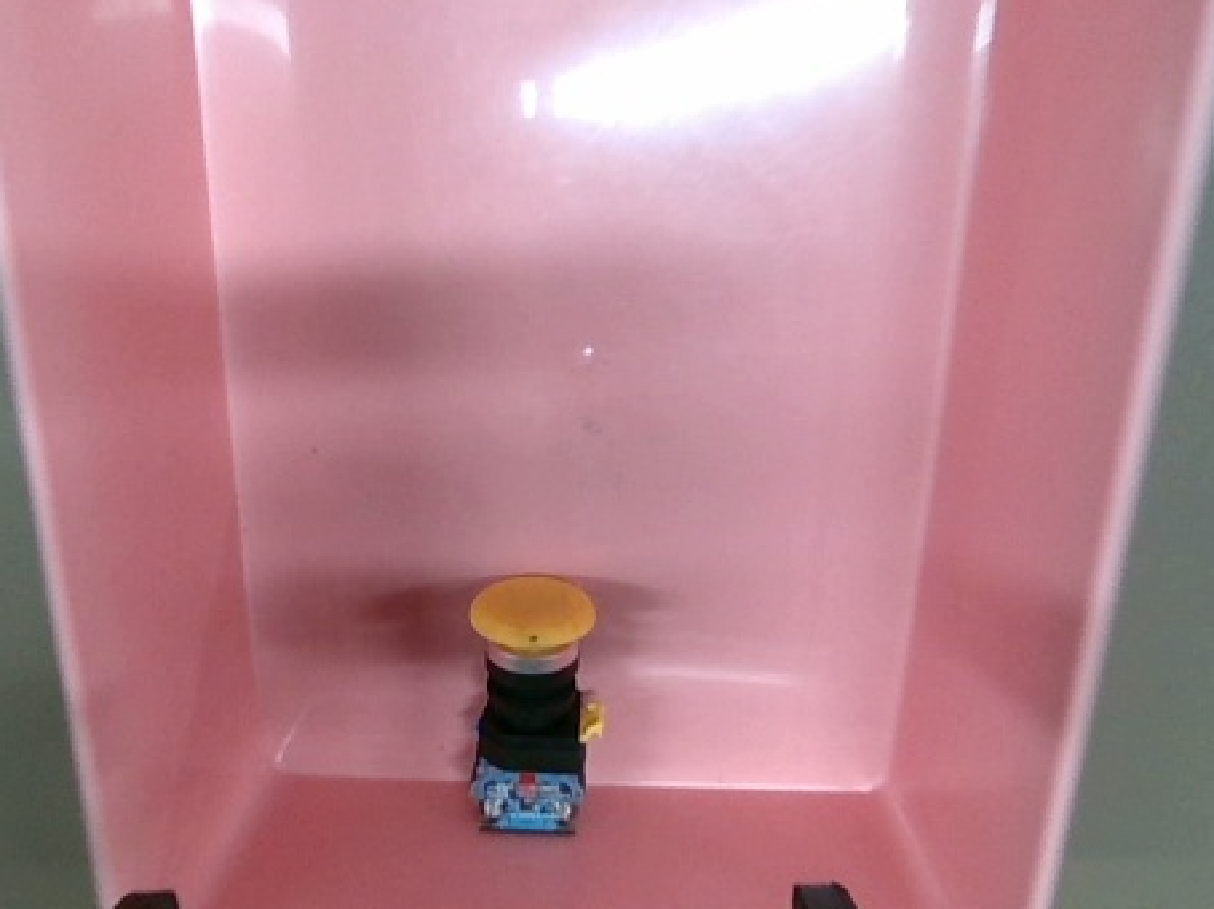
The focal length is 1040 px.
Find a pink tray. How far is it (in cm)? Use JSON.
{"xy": [691, 249], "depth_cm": 30.7}
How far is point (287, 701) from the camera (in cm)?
36.8
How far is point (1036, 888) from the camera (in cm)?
25.7
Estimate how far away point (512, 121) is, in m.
0.298
